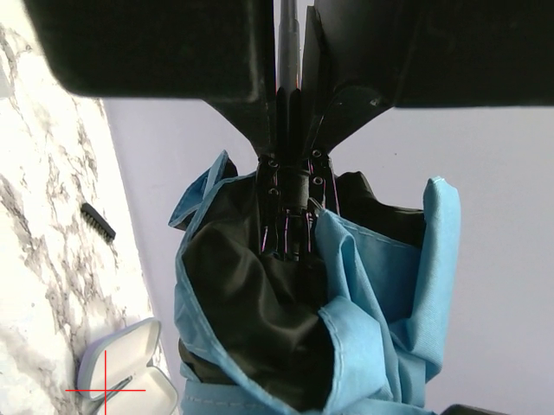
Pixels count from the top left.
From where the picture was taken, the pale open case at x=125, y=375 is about 47.9 cm away.
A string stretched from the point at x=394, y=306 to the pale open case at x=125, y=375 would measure 51.1 cm.
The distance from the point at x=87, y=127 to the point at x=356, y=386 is 60.6 cm.
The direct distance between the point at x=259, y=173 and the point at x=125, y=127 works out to 60.7 cm.
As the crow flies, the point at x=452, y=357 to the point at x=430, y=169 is 31.0 cm.
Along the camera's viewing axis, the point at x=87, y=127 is 55.6 cm out.
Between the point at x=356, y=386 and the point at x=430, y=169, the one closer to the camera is the point at x=356, y=386.
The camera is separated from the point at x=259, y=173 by 10.9 cm.
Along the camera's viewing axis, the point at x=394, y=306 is 8.8 cm out.
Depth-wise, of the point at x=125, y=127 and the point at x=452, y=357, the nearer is the point at x=452, y=357.
